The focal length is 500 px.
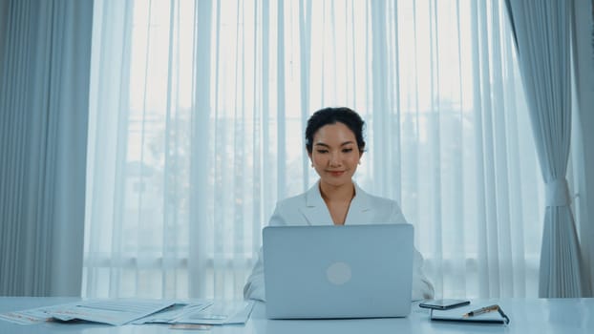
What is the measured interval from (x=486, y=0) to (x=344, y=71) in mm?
929

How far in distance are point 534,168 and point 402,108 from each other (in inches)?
32.2

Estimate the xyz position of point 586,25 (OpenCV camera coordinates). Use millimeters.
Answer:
(1650, -807, 2867)

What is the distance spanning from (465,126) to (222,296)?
1.72m

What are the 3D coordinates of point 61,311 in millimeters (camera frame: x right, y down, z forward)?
(-610, 375, 1305)

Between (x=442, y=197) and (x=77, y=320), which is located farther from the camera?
(x=442, y=197)

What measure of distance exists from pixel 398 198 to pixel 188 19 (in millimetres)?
1680

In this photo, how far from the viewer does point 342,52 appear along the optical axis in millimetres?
2988

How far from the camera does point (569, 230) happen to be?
271 centimetres

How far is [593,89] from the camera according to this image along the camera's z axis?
283cm

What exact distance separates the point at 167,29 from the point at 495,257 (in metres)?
2.36

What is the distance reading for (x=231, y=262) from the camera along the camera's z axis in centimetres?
296

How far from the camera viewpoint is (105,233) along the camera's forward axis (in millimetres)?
3090

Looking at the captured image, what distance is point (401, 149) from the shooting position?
9.55 ft

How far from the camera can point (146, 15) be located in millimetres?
3139

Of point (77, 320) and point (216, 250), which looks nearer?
point (77, 320)

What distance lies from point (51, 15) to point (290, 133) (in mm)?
1680

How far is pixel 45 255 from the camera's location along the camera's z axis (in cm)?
304

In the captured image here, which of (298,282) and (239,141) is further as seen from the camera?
(239,141)

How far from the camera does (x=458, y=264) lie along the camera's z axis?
112 inches

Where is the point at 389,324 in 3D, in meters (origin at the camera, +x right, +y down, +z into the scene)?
(0.21, 0.37, 1.17)
